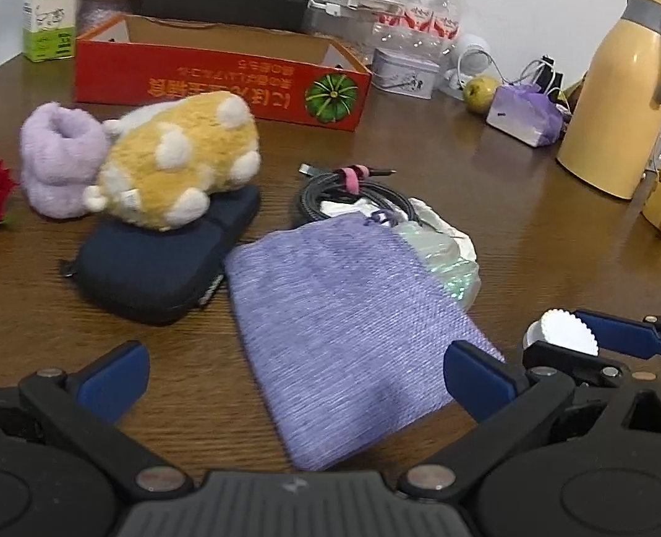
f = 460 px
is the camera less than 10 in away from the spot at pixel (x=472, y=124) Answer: Nope
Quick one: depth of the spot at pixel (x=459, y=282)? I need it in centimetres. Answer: ~23.1 cm
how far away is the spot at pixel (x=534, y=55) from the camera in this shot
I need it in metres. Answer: ~0.870 m
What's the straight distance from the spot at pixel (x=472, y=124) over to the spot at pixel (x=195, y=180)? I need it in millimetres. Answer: ~574 mm
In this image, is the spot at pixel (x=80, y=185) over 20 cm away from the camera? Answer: Yep
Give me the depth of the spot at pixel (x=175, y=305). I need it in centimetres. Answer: ~20.9 cm
